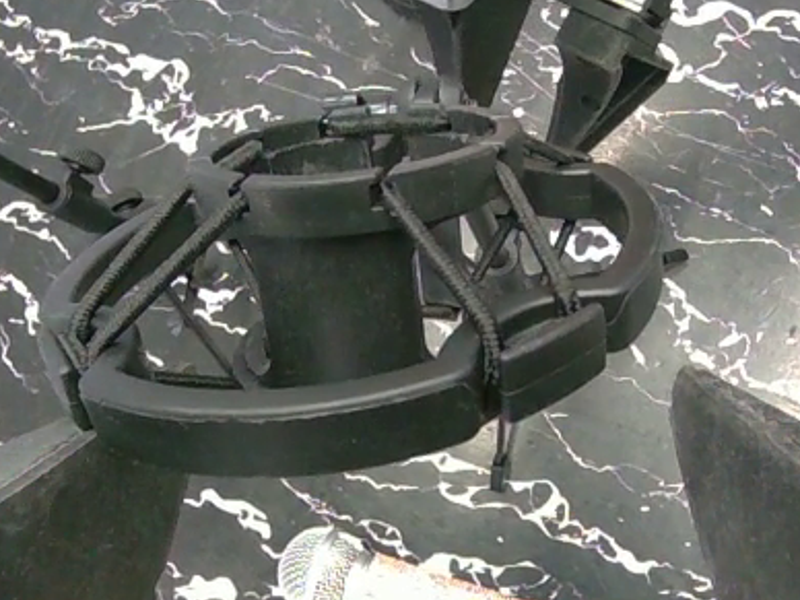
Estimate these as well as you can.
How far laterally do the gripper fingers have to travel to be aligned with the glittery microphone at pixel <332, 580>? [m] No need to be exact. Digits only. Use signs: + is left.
+0.06
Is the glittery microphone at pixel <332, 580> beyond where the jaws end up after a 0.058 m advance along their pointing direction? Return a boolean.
true
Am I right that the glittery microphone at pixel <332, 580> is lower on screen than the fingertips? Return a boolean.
true
